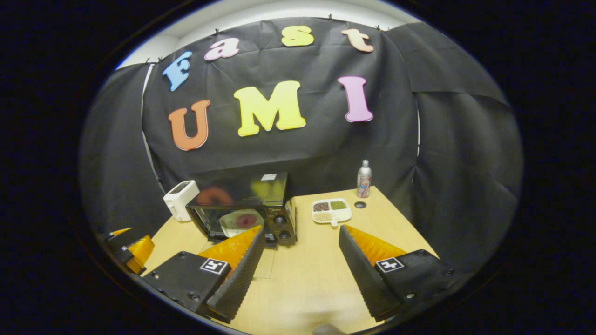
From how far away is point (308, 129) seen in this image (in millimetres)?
727

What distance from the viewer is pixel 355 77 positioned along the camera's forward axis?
24.32 inches

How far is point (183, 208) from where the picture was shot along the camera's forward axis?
56.1 cm

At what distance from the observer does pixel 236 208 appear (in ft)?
1.25

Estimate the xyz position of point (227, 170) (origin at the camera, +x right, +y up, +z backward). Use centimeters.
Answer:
(-40.4, 0.7, -78.3)

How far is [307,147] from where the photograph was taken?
0.76 metres

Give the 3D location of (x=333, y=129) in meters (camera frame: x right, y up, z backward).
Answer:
(0.176, 0.242, -0.725)

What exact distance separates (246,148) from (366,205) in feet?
2.19

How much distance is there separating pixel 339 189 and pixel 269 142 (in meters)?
0.49

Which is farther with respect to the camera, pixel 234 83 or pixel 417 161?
pixel 417 161

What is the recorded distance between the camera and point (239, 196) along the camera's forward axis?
42.9 cm

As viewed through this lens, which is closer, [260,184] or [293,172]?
[260,184]

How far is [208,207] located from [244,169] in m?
0.42

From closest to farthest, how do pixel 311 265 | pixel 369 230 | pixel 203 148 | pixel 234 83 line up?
pixel 311 265 < pixel 369 230 < pixel 234 83 < pixel 203 148

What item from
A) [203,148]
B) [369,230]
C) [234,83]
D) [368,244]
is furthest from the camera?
[203,148]

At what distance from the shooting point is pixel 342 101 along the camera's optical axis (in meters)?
0.67

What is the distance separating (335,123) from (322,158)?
219 millimetres

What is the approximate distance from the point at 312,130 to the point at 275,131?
186 millimetres

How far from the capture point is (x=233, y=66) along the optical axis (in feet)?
1.89

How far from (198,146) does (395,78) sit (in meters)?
1.30

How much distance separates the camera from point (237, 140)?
729mm

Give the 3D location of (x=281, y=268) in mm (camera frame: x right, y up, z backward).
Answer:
(-51, -324, -349)

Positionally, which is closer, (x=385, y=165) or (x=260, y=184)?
(x=260, y=184)
